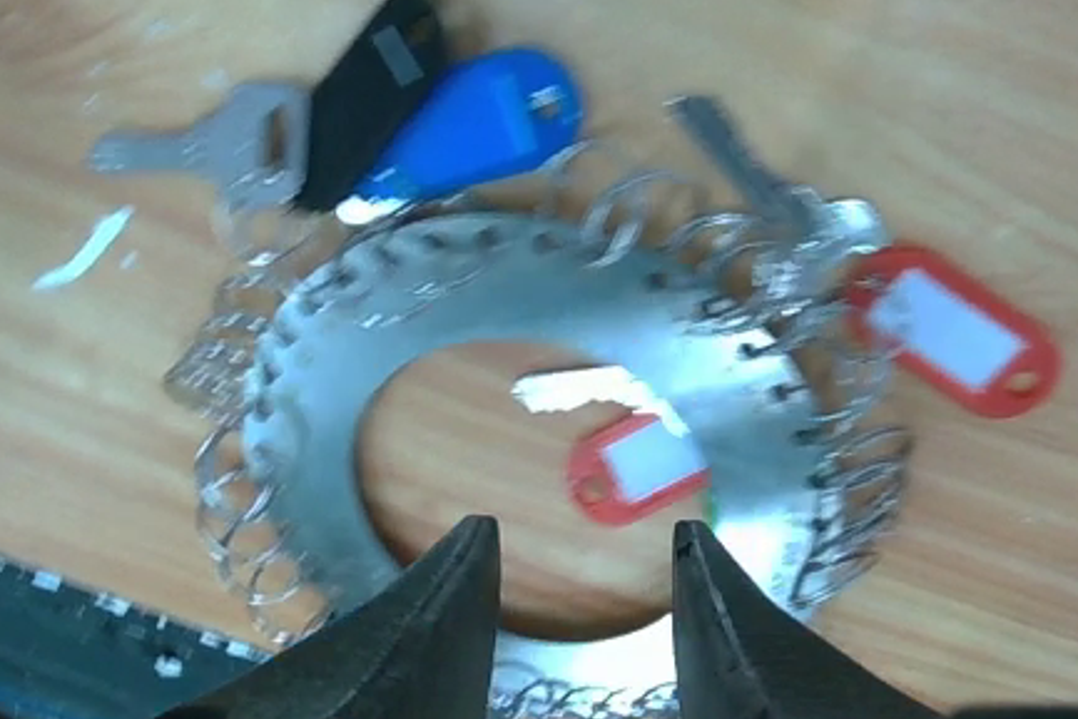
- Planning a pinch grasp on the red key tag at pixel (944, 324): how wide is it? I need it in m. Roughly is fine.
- Maybe 0.02 meters.
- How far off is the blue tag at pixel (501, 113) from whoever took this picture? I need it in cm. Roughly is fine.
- The depth is 18 centimeters.
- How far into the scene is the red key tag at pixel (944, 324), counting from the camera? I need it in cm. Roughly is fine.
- Maybe 19 centimeters.
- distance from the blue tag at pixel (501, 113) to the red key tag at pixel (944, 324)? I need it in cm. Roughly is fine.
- approx 9 centimeters
